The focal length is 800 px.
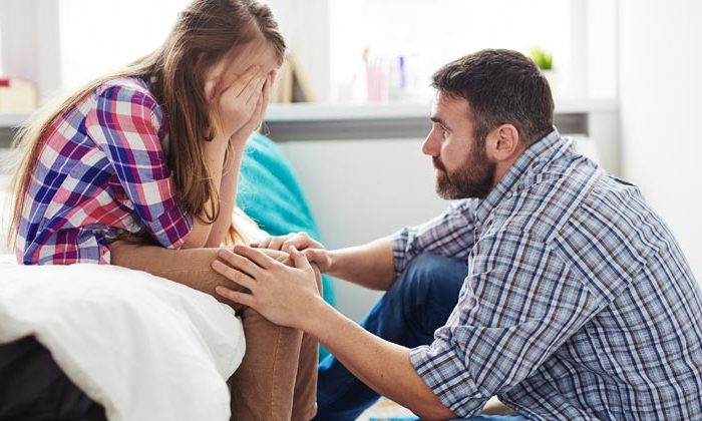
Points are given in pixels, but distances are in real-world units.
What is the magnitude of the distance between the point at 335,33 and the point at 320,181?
0.60 m

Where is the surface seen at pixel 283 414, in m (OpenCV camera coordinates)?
(-0.10, 0.30, 1.17)

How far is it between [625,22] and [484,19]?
55 cm

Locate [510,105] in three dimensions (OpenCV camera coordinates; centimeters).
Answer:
(27, -18, 135)

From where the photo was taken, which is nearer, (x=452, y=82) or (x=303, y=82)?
(x=452, y=82)

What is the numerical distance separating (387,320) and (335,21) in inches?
52.8

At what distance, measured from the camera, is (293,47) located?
2.59 metres

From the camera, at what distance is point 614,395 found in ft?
4.01

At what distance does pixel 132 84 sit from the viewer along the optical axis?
1.31 metres

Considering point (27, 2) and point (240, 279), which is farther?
point (27, 2)

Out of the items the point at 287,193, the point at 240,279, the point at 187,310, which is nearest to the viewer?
the point at 187,310

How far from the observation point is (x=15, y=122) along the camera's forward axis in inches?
92.2

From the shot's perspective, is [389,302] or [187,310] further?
[389,302]

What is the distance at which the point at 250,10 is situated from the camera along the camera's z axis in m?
1.39

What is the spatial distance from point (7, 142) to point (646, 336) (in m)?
1.98

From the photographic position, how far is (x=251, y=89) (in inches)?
55.9

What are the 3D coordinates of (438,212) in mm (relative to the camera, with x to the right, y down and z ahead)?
(256, 4, 2328)

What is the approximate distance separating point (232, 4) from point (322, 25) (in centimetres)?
124

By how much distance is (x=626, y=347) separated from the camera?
3.94 ft

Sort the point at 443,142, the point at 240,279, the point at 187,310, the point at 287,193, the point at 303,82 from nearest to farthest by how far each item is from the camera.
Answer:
the point at 187,310 < the point at 240,279 < the point at 443,142 < the point at 287,193 < the point at 303,82

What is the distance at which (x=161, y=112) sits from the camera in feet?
4.32

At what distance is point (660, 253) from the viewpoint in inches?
48.0

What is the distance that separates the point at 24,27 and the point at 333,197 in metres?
1.16
